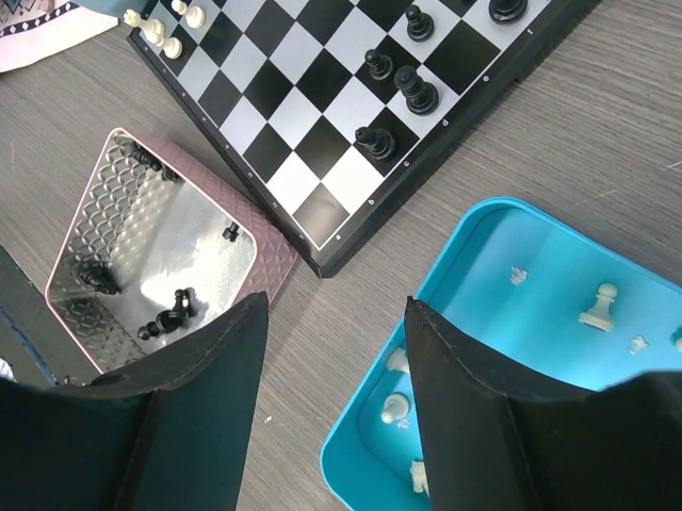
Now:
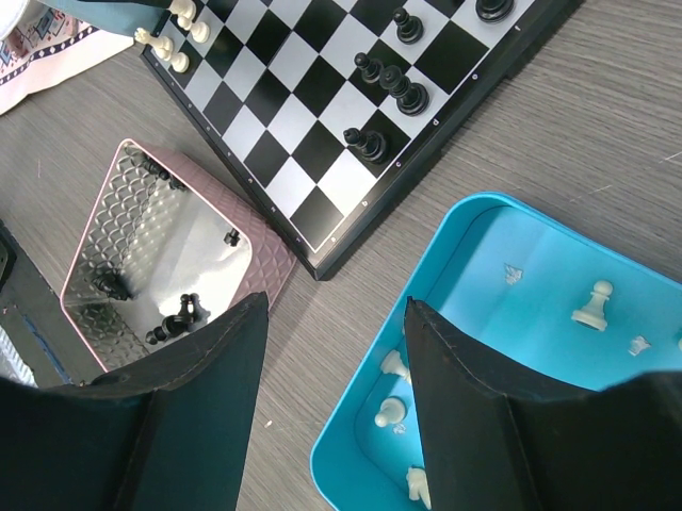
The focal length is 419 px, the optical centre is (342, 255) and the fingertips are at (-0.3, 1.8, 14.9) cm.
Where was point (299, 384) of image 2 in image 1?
[300, 380]
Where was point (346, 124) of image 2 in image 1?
[354, 121]
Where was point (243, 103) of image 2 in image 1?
[242, 94]
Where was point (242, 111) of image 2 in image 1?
[241, 102]
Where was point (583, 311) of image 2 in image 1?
[589, 314]
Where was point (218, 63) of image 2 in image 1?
[215, 51]
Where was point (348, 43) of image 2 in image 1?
[355, 37]
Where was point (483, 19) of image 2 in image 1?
[495, 20]
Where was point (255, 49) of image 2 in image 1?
[255, 38]
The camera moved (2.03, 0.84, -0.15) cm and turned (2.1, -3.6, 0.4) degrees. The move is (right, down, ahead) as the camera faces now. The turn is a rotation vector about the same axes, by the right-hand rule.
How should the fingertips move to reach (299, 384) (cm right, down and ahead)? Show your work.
In image 1: (300, 380)
Lens distortion: small
Corrected for the turn = (300, 380) rotated by (-2.1, 3.6, -0.4) degrees = (327, 397)
Shift in x = 327 - 299 = 28 px
Pixels from centre = 327 - 342 = -15 px
Depth = (focal length · move right - pixels from centre · move ahead) / shift = (419 · 2.03 - (-15) · (-0.15)) / 28 = (850.57 - 2.25) / 28 = 848.32 / 28 = 30.3 cm
Right of the camera = (x - centre x) · depth / focal length = (299 - 342) · 30.3 / 419 = -3.1 cm
Down from the camera = (y - centre y) · depth / focal length = (384 - 255) · 30.3 / 419 = 9.3 cm
Offset = (right, down, depth) - fingertips = (-3.1, 9.3, 30.3) - (-0.3, 1.8, 14.9) = (-2.8, 7.5, 15.4) cm
Between the fingers? no
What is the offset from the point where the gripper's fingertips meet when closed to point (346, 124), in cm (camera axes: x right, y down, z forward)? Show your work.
In image 1: (354, 121)
Lens distortion: small
Corrected for the turn = (354, 121) rotated by (-2.1, 3.6, -0.4) degrees = (379, 137)
Shift in x = 379 - 346 = 33 px
Pixels from centre = 379 - 342 = 37 px
Depth = (focal length · move right - pixels from centre · move ahead) / shift = (419 · 2.03 - 37 · (-0.15)) / 33 = (850.57 - (-5.55)) / 33 = 856.12 / 33 = 25.9 cm
Right of the camera = (x - centre x) · depth / focal length = (346 - 342) · 25.9 / 419 = 0.2 cm
Down from the camera = (y - centre y) · depth / focal length = (124 - 255) · 25.9 / 419 = -8.1 cm
Offset = (right, down, depth) - fingertips = (0.2, -8.1, 25.9) - (-0.3, 1.8, 14.9) = (0.5, -9.9, 11.0) cm
Between the fingers? no
